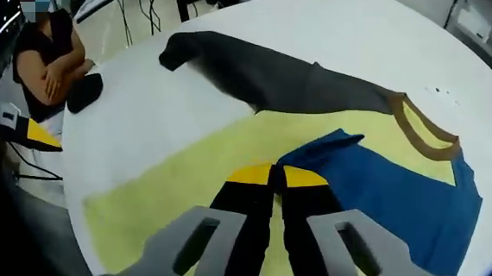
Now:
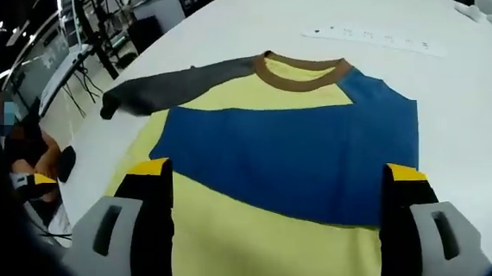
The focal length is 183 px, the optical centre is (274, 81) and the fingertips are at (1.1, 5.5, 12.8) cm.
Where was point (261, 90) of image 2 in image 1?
[389, 130]
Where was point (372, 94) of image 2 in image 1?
[465, 183]
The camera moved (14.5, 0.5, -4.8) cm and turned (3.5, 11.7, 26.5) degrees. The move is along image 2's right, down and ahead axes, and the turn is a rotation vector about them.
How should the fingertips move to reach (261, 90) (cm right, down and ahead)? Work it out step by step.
Same point in image 1: (389, 130)
Lens distortion: too large to triangulate
Estimated depth: about 24.2 cm
Right of the camera = (x - centre x) * depth / focal length = (261 - 274) * 24.2 / 183 = -1.7 cm
Down from the camera = (y - centre y) * depth / focal length = (90 - 81) * 24.2 / 183 = 1.2 cm
Offset = (right, down, depth) - fingertips = (-1.7, 1.2, 24.2) - (1.1, 5.5, 12.8) = (-2.8, -4.3, 11.4) cm
Would closing now pinch that exact spot? no
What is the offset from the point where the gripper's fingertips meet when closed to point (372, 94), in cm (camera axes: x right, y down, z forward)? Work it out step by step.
Same point in image 1: (465, 183)
Lens distortion: too large to triangulate
Estimated depth: about 20.2 cm
Right of the camera: about 12.1 cm
Down from the camera: about 1.6 cm
Offset = (right, down, depth) - fingertips = (12.1, 1.6, 20.2) - (1.1, 5.5, 12.8) = (11.0, -3.9, 7.4) cm
Would closing now pinch that exact spot? no
